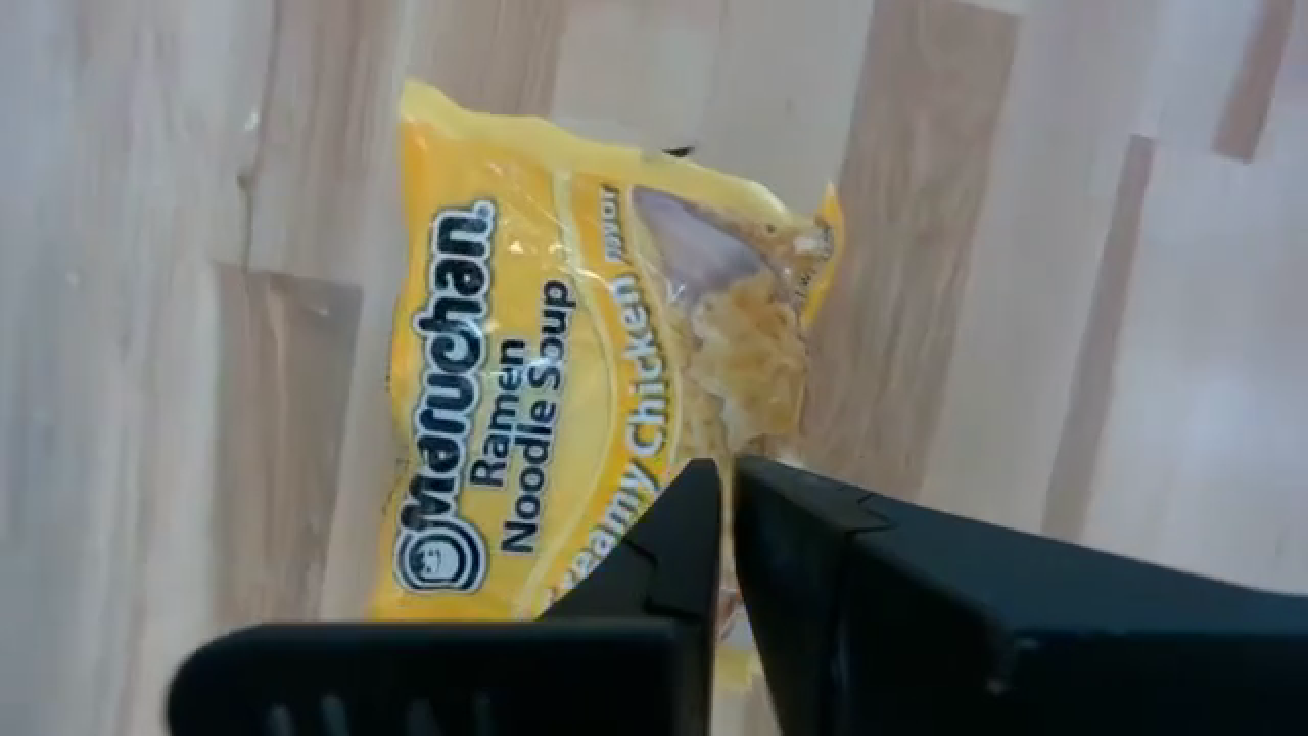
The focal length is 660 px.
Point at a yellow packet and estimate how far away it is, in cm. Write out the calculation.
Pixel: (620, 277)
Endpoints: (392, 350), (804, 375)
Apparent size = √((804 - 392)² + (375 - 350)²) = 413 px
Actual size ≈ 10.1 cm
Distance = focal length × actual size / apparent size = 660 × 10.1 / 413 = 16.1 cm
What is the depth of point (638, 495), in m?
0.16
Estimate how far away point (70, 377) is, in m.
0.18
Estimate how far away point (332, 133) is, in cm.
18.2
